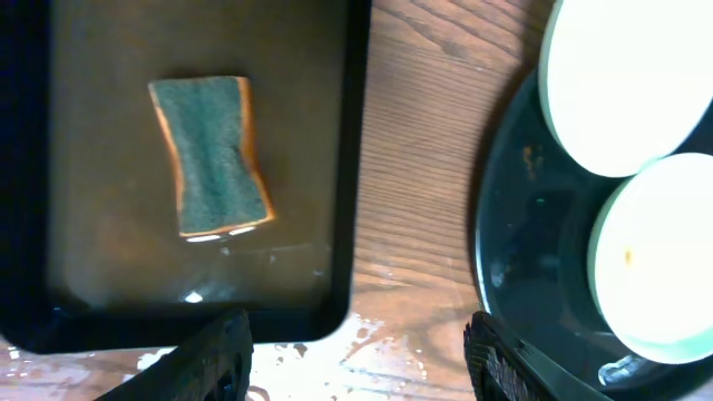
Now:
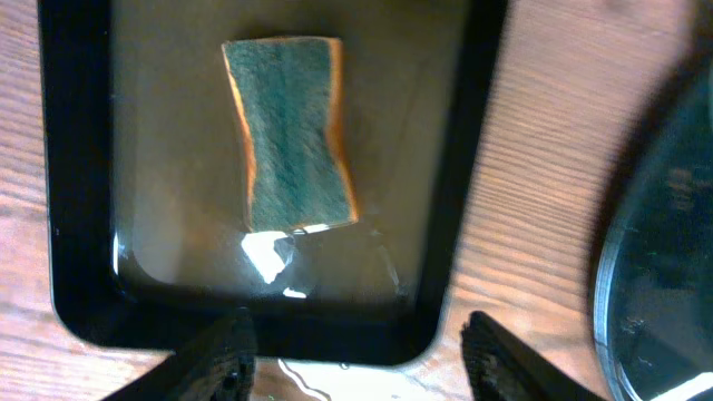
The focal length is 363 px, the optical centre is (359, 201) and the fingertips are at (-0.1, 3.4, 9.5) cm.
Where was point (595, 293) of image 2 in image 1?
[475, 266]
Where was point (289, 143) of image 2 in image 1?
[211, 158]
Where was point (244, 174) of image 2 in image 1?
[173, 186]
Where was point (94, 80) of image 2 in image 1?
[31, 115]
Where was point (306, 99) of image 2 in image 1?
[222, 123]
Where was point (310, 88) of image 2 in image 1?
[225, 114]
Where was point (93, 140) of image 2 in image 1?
[29, 165]
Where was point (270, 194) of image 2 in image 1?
[196, 201]
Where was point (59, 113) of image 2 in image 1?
out of view
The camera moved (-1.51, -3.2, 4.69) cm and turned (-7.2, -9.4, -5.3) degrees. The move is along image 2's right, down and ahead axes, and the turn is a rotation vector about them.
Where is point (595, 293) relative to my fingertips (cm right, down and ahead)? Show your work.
In image 1: (475, 266)
Lens distortion: small
Corrected for the turn = (475, 266) rotated by (7.2, 9.4, 5.3) degrees = (537, 236)
Disparity in x = 537 - 595 = -58 px
Pixels from centre = 537 - 359 = 178 px
Depth = (focal length × move right - pixels from centre × move ahead) / disparity = (363 × (-1.51) - 178 × 4.69) / (-58) = (-548.13 - 834.82) / (-58) = -1382.95 / (-58) = 23.8 cm
Right of the camera ≈ 15.7 cm
Down from the camera ≈ 6.1 cm
Offset = (right, down, depth) - fingertips = (15.7, 6.1, 23.8) - (-0.1, 3.4, 9.5) = (15.8, 2.7, 14.3) cm
Between the fingers? no
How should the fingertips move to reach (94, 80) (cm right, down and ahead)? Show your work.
In image 1: (31, 115)
Lens distortion: small
Corrected for the turn = (31, 115) rotated by (7.2, 9.4, 5.3) degrees = (126, 53)
Disparity in x = 126 - 94 = 32 px
Pixels from centre = 126 - 359 = -233 px
Depth = (focal length × move right - pixels from centre × move ahead) / disparity = (363 × (-1.51) - (-233) × 4.69) / 32 = (-548.13 - (-1092.77)) / 32 = 544.64 / 32 = 17.0 cm
Right of the camera ≈ -12.6 cm
Down from the camera ≈ -5.7 cm
Offset = (right, down, depth) - fingertips = (-12.6, -5.7, 17.0) - (-0.1, 3.4, 9.5) = (-12.5, -9.1, 7.5) cm
Between the fingers? no
